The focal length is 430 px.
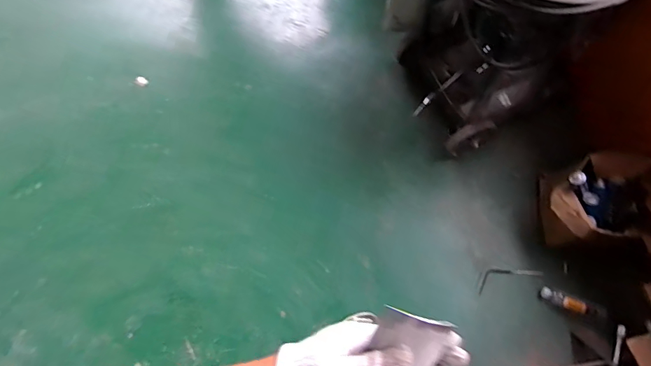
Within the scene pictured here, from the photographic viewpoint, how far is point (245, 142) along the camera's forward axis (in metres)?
1.750

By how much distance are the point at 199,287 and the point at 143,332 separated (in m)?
0.219

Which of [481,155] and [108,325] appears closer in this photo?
[108,325]

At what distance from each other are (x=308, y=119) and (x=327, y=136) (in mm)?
116

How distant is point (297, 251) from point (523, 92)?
3.272 ft

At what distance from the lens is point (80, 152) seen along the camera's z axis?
1725 millimetres

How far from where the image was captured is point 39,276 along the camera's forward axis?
4.990 feet

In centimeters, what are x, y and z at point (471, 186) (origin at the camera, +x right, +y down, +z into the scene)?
(55.4, 1.2, 160.8)

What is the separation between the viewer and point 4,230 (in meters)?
1.568

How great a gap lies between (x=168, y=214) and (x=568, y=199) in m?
1.388

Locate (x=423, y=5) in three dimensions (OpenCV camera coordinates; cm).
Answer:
(35.7, -64.7, 153.9)

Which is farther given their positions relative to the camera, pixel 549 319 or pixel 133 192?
pixel 133 192

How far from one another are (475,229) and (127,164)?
134.3 centimetres

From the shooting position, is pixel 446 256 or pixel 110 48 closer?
pixel 446 256

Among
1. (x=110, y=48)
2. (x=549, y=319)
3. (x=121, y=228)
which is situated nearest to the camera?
(x=549, y=319)

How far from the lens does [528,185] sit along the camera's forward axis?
5.184ft

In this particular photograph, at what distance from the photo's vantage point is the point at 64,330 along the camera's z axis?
1.447 meters

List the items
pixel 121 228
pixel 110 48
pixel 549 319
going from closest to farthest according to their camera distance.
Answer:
1. pixel 549 319
2. pixel 121 228
3. pixel 110 48

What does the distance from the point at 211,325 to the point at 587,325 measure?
1240mm

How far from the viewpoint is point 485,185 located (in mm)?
1602

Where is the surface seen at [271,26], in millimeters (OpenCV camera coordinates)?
(-243, -709, 1933)

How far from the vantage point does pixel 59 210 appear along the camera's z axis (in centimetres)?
160.4

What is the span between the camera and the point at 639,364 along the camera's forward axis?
123.3 cm
